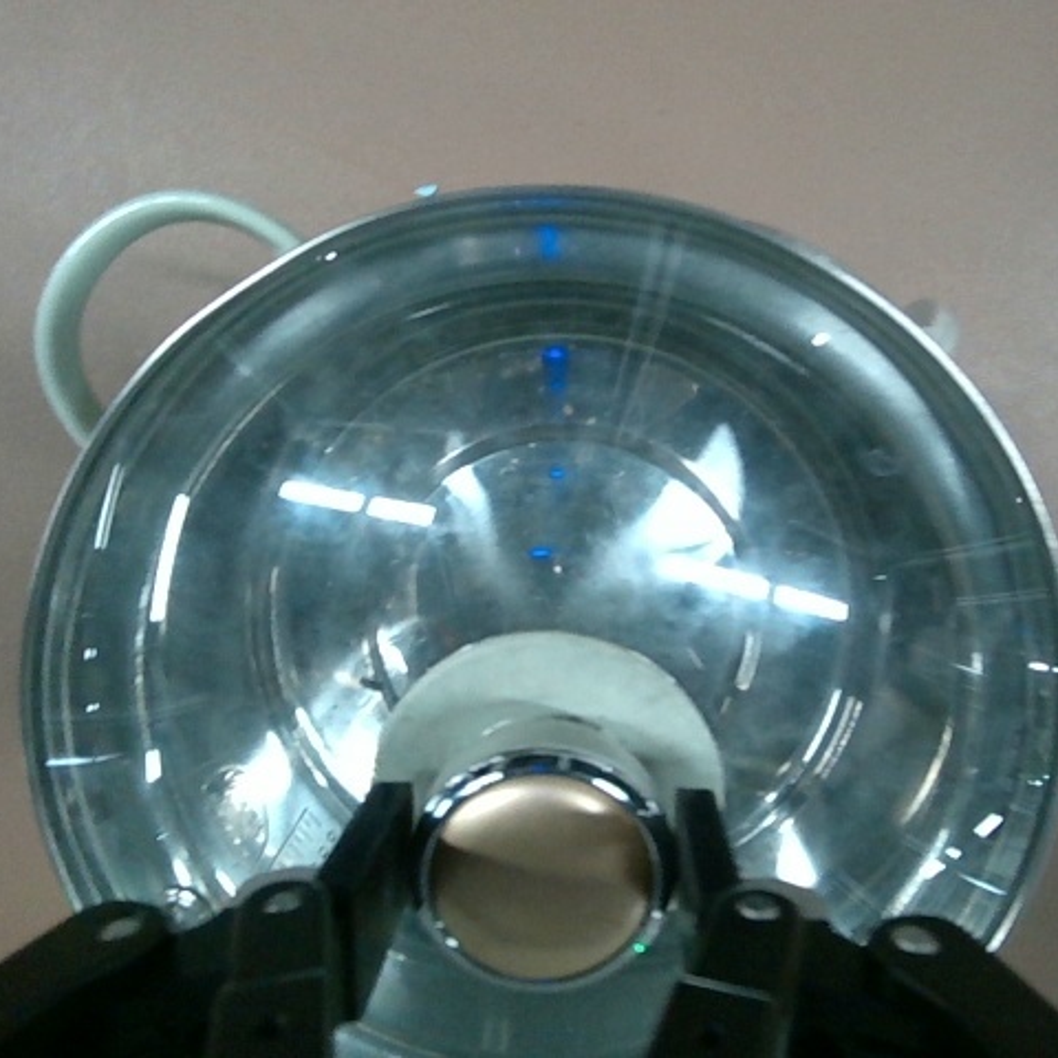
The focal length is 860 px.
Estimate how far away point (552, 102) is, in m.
0.299
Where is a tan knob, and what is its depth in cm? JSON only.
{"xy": [543, 865], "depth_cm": 13.5}
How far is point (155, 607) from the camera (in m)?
0.204
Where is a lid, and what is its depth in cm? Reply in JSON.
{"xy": [543, 463], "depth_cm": 23.7}
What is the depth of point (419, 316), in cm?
19.9
